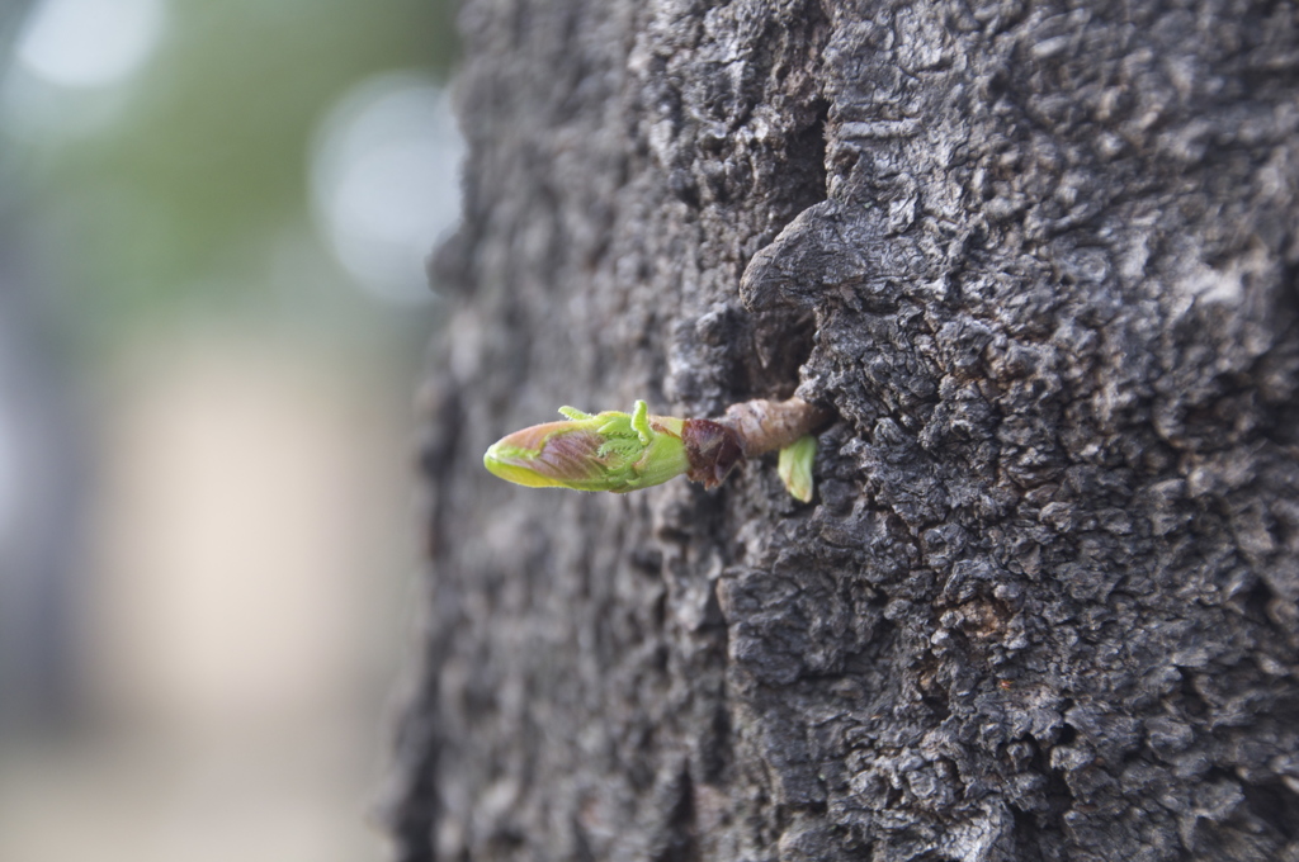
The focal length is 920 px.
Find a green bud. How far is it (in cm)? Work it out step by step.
Location: (593, 450)
Edge pixels: (483, 459), (684, 445)
Span in pixels = sqrt((684 - 483)^2 + (459 - 445)^2) = 201 px
Real span ≈ 1.2 cm
Distance = focal length * real span / span in pixels = 920 * 1.2 / 201 = 5.5 cm
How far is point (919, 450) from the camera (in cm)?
5.9
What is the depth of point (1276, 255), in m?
0.047
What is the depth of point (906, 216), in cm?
5.8
